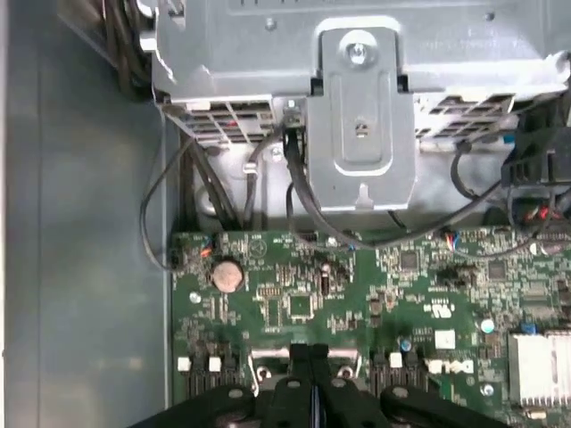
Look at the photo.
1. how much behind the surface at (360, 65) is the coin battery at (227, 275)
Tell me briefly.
The coin battery at (227, 275) is farther by 7.6 cm.
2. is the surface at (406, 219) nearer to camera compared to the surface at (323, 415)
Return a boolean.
False
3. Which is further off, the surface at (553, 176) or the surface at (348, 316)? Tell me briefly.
The surface at (348, 316) is the more distant one.
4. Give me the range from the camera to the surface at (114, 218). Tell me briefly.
17.7 cm from the camera.
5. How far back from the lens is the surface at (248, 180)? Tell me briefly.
That's 25.8 cm.
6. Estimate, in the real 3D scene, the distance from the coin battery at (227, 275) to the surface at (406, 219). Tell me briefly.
It comes to 13.0 cm.
